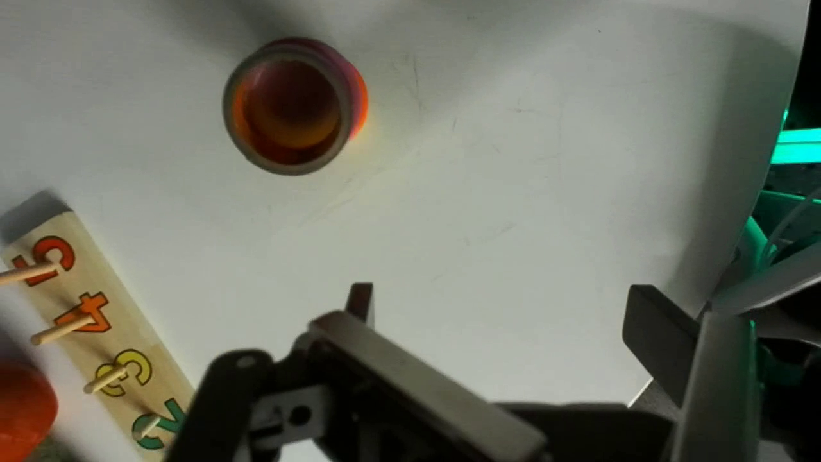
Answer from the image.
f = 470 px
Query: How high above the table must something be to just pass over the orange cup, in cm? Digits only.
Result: 11.4
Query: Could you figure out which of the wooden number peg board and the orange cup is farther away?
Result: wooden number peg board
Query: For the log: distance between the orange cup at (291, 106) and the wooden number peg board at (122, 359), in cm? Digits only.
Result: 22.9
